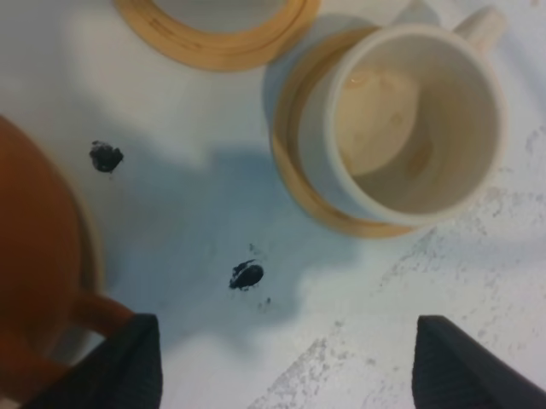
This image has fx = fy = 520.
Is the point at (395, 218) farther from the camera than the point at (303, 317), or is it the other way around?

The point at (303, 317) is more distant.

is the camera less than 11 cm away from the point at (200, 336)
Yes or no?

No.

Tell me if the point at (457, 339) is beyond 8 cm from the camera. Yes or no?

Yes.

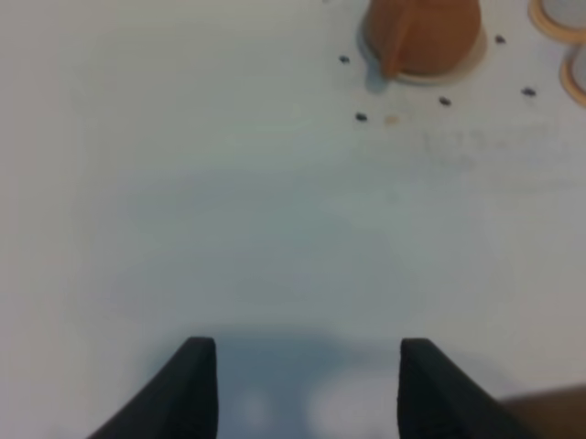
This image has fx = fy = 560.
Is the point at (466, 53) farther from the camera than the point at (523, 347), or is it the other way around?

The point at (466, 53) is more distant.

is the camera less than 20 cm away from the point at (316, 208)
Yes or no?

No.

Tell me if the point at (166, 356) is beyond 20 cm from the camera. Yes or no?

Yes.

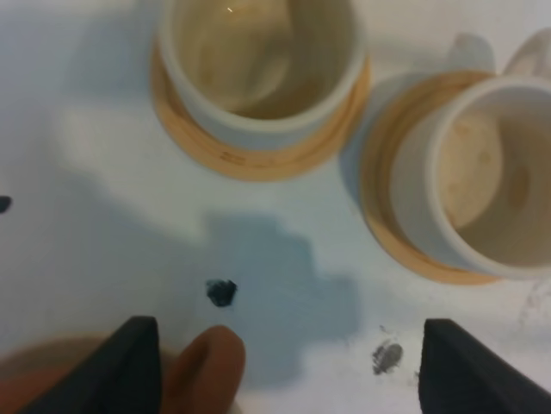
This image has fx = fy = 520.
is the camera less than 33 cm away from the point at (127, 120)
Yes or no?

Yes.

Tell me if the point at (30, 309) is beyond 8 cm from the camera. Yes or no?

Yes.

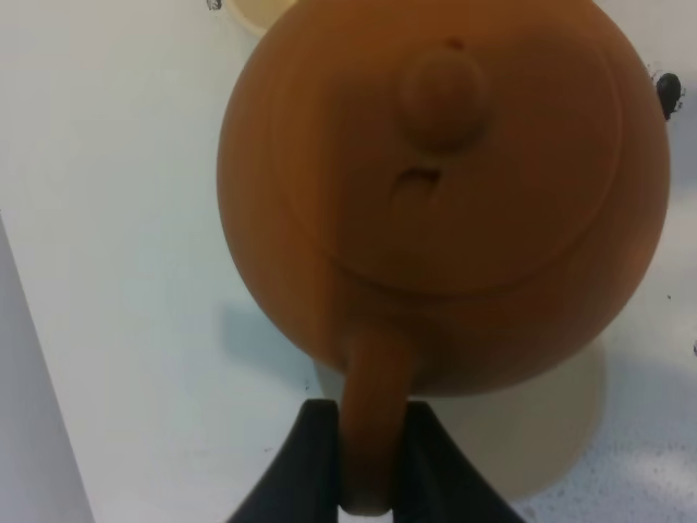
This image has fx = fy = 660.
is the camera less than 20 cm away from the point at (318, 424)
Yes or no?

Yes.

Tell me if the point at (40, 391) is beyond 24 cm from the camera. Yes or no?

Yes.

